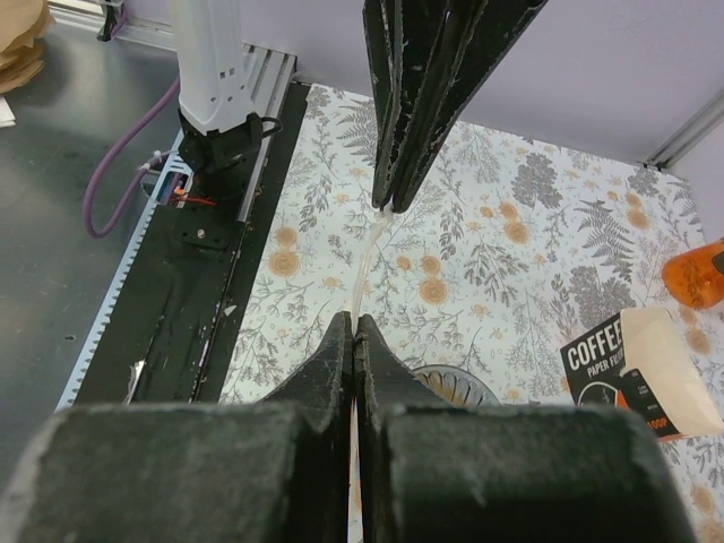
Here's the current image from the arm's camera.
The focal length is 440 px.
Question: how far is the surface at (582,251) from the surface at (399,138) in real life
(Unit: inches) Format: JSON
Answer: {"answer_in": 25.0}

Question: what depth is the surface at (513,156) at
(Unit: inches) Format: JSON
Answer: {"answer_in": 29.7}

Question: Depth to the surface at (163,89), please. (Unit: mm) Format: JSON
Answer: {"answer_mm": 678}

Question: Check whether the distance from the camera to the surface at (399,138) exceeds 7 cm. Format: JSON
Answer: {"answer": true}

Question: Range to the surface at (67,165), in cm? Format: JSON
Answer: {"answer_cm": 58.1}

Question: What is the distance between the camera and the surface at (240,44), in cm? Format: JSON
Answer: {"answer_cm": 41.1}

